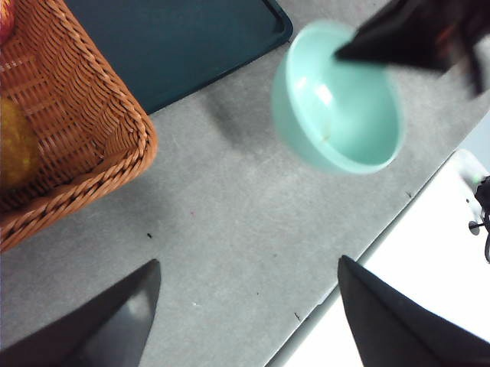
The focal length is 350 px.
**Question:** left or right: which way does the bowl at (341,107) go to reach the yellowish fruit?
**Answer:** Left.

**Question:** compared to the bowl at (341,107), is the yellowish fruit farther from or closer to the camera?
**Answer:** Closer.

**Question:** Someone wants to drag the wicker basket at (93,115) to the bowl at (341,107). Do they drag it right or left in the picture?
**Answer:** Right.

